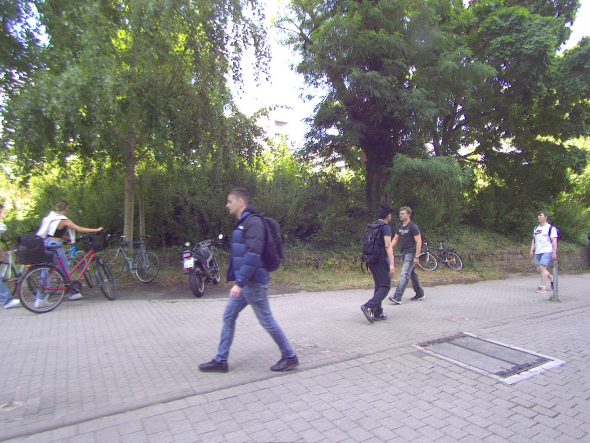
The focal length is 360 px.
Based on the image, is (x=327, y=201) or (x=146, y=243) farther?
(x=327, y=201)

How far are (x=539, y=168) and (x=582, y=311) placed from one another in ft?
25.3

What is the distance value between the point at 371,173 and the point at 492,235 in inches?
205

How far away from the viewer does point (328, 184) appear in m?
11.5

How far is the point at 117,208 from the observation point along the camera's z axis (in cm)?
937

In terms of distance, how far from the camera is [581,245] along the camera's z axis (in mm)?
14403

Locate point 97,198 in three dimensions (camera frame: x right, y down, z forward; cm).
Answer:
(-559, -63, 1008)

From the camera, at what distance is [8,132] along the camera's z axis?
230 inches

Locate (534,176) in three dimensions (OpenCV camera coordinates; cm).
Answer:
(894, -161, 1396)

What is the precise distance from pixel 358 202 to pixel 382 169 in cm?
383

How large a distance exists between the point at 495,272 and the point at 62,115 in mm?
12006

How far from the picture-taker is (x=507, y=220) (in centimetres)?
1399

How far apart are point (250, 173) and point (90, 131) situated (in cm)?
615

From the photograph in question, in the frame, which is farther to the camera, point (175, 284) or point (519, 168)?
point (519, 168)

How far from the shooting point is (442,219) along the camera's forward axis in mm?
13054

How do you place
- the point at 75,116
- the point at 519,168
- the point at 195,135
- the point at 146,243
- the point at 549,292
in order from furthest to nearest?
the point at 519,168 > the point at 146,243 > the point at 549,292 > the point at 195,135 > the point at 75,116

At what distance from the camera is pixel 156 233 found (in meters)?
10.0

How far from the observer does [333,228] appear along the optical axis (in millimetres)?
11584

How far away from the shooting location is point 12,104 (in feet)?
17.1

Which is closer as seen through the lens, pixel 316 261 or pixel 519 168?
pixel 316 261

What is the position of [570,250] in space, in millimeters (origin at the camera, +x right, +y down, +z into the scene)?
(10402, 1064, 14156)

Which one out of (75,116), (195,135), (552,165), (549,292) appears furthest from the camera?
(552,165)

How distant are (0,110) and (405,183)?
10.5m
